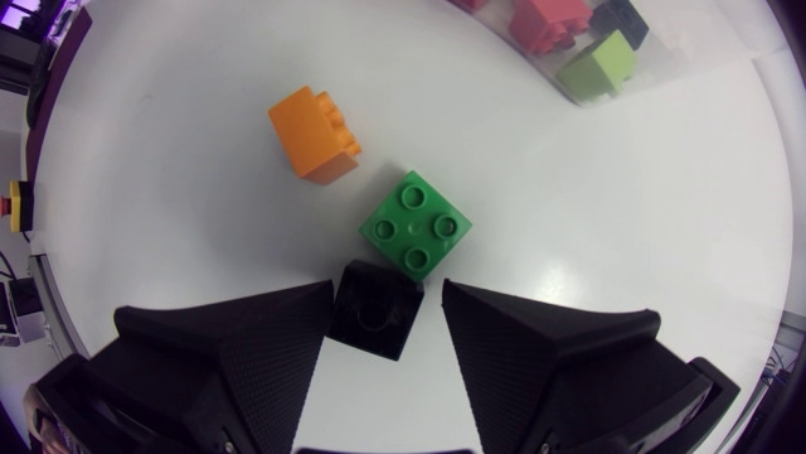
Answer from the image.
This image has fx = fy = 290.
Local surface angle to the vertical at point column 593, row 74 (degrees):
1
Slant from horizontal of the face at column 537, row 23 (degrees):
89
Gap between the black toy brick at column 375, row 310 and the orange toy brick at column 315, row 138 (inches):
1.3
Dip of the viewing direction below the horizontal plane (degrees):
86
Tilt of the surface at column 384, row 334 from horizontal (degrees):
1
